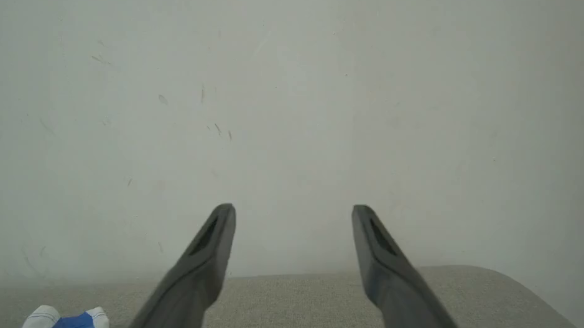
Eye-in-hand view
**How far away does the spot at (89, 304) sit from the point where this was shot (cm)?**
39.1 cm from the camera.

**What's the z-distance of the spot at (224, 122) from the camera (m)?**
Close to 0.493 m.

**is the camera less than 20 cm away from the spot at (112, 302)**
no

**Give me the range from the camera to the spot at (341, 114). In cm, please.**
It's about 49.1 cm away.

